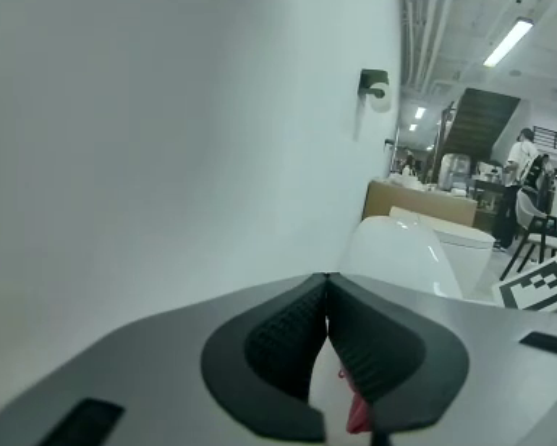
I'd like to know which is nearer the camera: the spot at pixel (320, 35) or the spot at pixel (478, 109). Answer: The spot at pixel (320, 35)
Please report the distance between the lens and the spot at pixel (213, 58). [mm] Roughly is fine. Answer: 173 millimetres
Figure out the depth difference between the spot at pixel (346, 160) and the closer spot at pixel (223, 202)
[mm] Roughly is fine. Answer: 475 millimetres
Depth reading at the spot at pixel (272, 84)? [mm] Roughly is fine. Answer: 262 millimetres
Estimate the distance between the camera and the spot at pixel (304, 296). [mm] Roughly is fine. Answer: 98 millimetres
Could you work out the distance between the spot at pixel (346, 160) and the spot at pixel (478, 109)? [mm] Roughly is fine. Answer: 4745 millimetres
